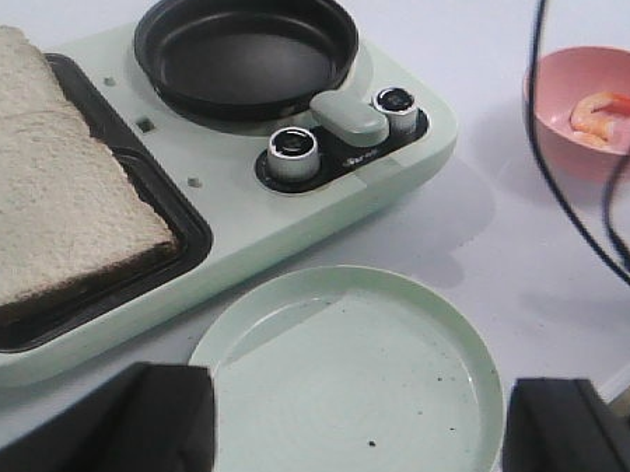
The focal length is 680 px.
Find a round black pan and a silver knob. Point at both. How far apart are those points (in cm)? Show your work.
Round black pan: at (231, 49), depth ≈ 54.4 cm
Silver knob: at (293, 154), depth ≈ 43.7 cm
Offset in the image plane ≈ 11.6 cm
Depth offset = 54.4 − 43.7 = 10.7 cm
Distance = √(offset in the image plane² + depth offset²) = √(11.6² + 10.7²) = 15.8 cm
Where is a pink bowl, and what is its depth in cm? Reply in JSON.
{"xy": [573, 73], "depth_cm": 56.8}
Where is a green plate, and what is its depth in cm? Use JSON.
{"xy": [359, 388], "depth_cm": 41.3}
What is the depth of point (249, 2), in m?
0.571
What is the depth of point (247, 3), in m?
0.572
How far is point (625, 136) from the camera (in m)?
0.564
